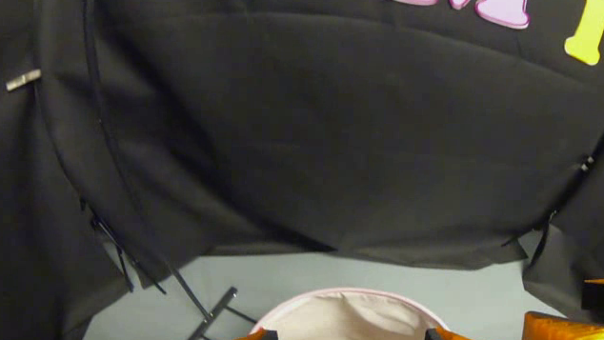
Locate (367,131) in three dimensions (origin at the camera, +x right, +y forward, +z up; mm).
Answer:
(159, 736, 109)

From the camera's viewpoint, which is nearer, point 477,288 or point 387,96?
point 387,96

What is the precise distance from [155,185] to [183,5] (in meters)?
0.587

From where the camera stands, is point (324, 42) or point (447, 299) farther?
point (447, 299)

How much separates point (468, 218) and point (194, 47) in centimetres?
101.2

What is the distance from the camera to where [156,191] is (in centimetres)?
88.5

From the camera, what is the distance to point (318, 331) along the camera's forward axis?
52.5 cm

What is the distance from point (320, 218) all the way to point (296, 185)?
6.49 inches

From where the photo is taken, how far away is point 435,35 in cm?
56.1

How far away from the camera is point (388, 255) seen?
0.991 m

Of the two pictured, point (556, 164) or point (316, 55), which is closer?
point (316, 55)

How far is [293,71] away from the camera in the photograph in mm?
651

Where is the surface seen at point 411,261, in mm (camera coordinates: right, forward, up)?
(387, 997, -373)

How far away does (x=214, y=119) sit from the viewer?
74.2 centimetres

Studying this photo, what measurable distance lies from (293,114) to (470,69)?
0.438 meters

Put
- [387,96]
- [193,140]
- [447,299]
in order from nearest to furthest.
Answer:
[387,96] < [193,140] < [447,299]

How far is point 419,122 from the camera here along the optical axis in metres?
0.706

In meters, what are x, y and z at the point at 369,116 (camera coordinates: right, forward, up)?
(0.157, 0.709, 0.148)

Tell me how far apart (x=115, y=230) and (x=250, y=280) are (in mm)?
519

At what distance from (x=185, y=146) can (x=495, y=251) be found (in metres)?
1.230

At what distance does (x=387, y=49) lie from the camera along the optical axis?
59.5cm

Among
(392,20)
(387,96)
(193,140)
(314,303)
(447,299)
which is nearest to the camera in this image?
(314,303)

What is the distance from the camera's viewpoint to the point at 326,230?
980 millimetres
